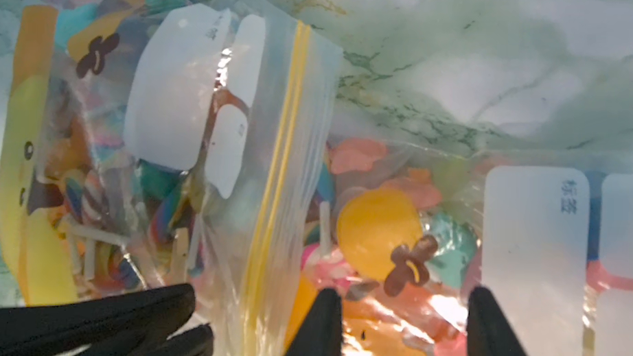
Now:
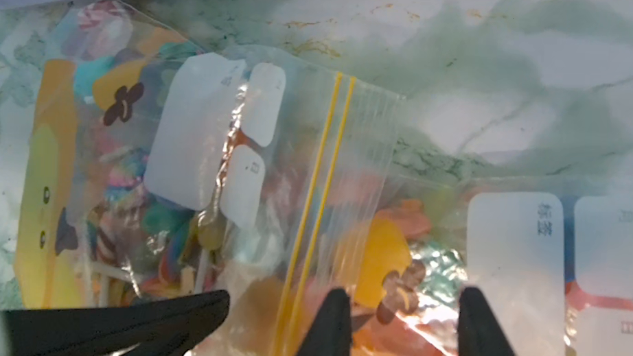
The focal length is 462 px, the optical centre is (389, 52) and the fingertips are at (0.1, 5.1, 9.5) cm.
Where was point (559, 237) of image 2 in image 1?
[584, 215]
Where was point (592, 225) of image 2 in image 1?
[620, 204]
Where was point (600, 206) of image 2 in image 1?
[629, 185]
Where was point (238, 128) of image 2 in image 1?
[224, 86]
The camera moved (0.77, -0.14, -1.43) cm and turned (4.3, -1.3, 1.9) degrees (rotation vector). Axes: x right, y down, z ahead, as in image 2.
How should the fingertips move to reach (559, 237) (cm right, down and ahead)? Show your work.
Match in image 1: (584, 215)
Lens distortion: small
With the camera's turn undone = (584, 215) rotated by (-4.3, 1.3, -1.9) degrees = (609, 250)
Parallax in x = 609 - 559 = 50 px
Pixels from centre = 609 - 389 = 220 px
Depth = (focal length * move right - pixels from centre * move ahead) / parallax = (462 * 0.77 - 220 * (-1.43)) / 50 = (355.74 - (-314.6)) / 50 = 670.34 / 50 = 13.4 cm
Right of the camera ≈ 4.9 cm
Down from the camera ≈ 5.0 cm
Offset = (right, down, depth) - fingertips = (4.9, 5.0, 13.4) - (0.1, 5.1, 9.5) = (4.8, -0.1, 3.9) cm
Would closing now pinch that exact spot? no
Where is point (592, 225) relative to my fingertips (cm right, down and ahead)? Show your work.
Match in image 1: (620, 204)
Lens distortion: small
With the camera's turn undone = (620, 204) rotated by (-4.3, 1.3, -1.9) degrees = (646, 237)
Parallax in x = 646 - 592 = 54 px
Pixels from centre = 646 - 389 = 257 px
Depth = (focal length * move right - pixels from centre * move ahead) / parallax = (462 * 0.77 - 257 * (-1.43)) / 54 = (355.74 - (-367.51)) / 54 = 723.25 / 54 = 13.4 cm
Right of the camera ≈ 5.9 cm
Down from the camera ≈ 4.7 cm
Offset = (right, down, depth) - fingertips = (5.9, 4.7, 13.4) - (0.1, 5.1, 9.5) = (5.8, -0.4, 3.9) cm
Would closing now pinch that exact spot? no
